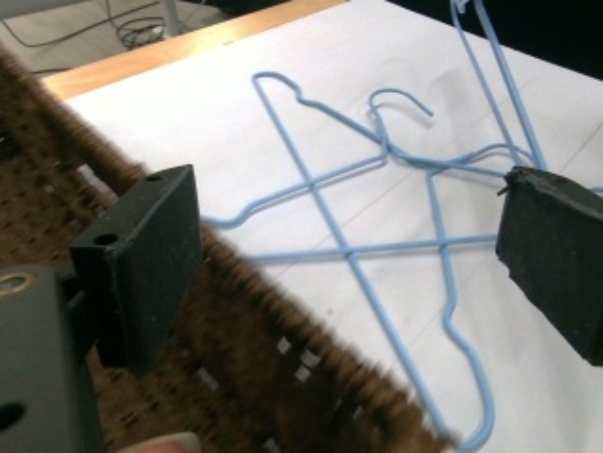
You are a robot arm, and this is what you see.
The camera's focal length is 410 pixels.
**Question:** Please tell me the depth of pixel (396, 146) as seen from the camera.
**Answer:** 0.372 meters

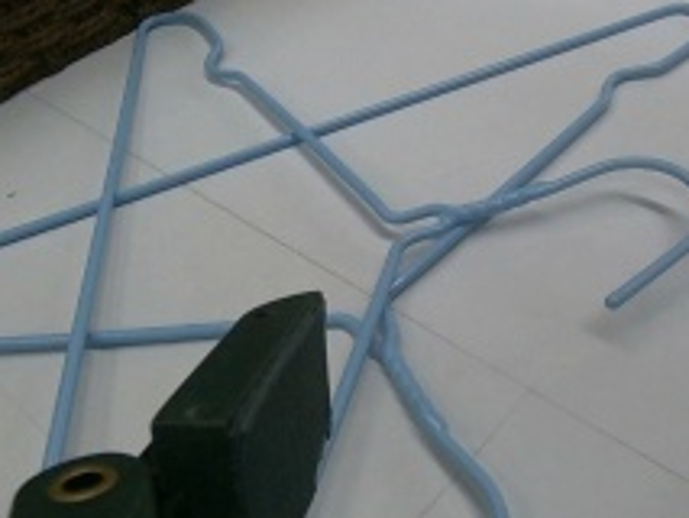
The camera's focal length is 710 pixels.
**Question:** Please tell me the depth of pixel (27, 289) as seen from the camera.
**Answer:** 0.261 meters

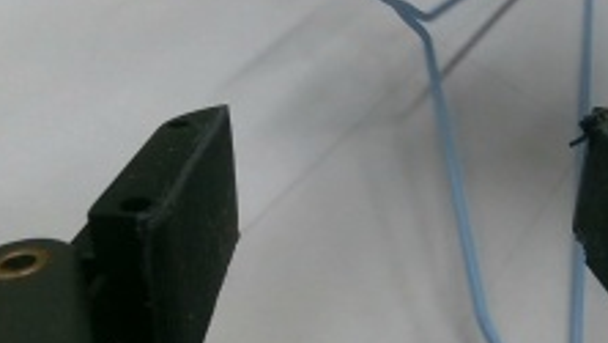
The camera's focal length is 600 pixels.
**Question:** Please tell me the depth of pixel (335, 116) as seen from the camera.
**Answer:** 0.285 meters

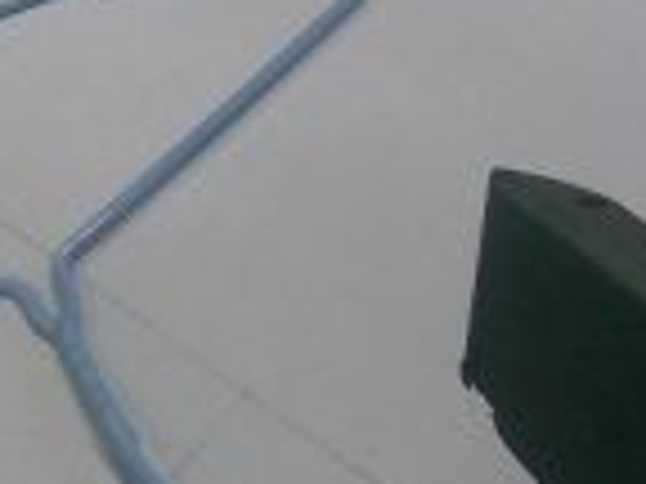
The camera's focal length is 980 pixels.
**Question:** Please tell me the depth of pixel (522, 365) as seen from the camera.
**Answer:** 0.100 meters

